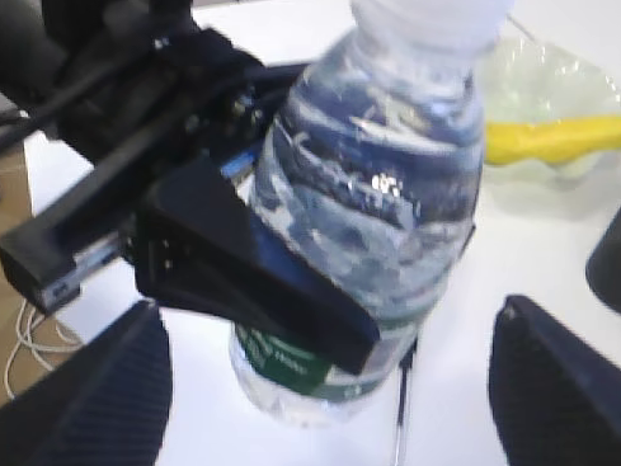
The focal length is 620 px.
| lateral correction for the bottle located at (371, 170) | Right |
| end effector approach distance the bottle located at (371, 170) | 2.8 in |
